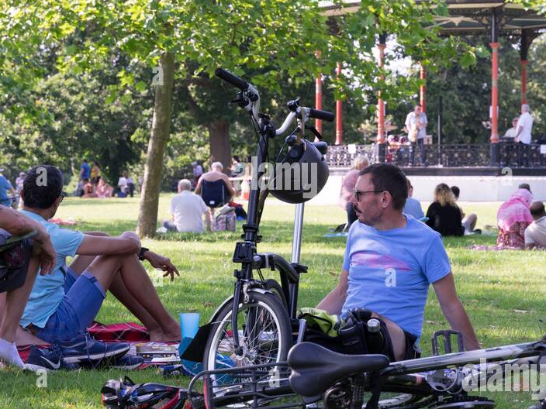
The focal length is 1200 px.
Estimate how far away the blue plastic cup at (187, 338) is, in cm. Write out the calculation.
Edge pixels: (188, 312), (189, 375)
Physical size: about 38.7 cm
Apparent size = sqrt((189 - 188)^2 + (375 - 312)^2) = 63 px
Distance = focal length * physical size / apparent size = 1200 * 38.7 / 63 = 737.1 cm
